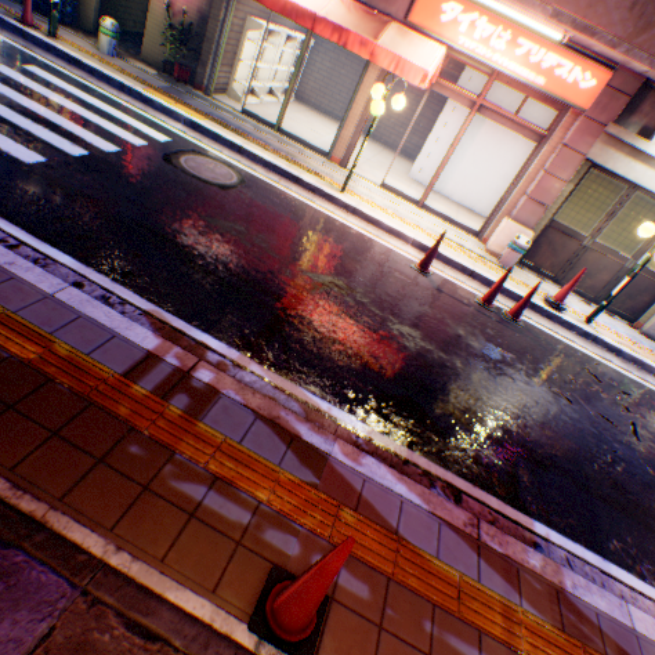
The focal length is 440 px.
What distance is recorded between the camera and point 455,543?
11.6 ft

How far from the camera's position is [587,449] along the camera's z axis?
590 cm

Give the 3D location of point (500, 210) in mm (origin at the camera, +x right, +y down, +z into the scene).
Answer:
(4089, -2778, 10581)

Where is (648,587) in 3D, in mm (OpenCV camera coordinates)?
(3067, 2489, 4372)

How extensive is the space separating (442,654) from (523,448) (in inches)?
119

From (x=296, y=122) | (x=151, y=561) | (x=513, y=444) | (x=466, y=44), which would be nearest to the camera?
(x=151, y=561)

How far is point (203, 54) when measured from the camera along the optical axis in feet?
35.1

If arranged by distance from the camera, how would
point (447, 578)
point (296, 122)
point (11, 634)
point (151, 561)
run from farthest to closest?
point (296, 122)
point (447, 578)
point (151, 561)
point (11, 634)

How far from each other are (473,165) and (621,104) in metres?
4.52

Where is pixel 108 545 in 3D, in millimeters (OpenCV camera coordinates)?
(-1241, 1227, 2475)

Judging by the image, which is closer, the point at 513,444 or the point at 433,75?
the point at 513,444

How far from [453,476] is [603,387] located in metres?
4.77

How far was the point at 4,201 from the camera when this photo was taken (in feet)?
15.8

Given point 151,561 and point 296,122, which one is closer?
point 151,561

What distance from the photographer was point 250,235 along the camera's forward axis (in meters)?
6.67

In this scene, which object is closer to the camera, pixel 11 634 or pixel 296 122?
pixel 11 634

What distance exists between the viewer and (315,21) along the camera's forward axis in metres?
8.82

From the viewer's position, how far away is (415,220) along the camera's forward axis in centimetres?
1023

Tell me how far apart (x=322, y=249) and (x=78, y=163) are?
3.83 m

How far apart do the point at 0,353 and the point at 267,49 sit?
12.9 metres

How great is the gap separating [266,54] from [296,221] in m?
8.16

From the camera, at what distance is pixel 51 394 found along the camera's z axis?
3.03 meters

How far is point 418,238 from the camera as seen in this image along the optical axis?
9.25 meters
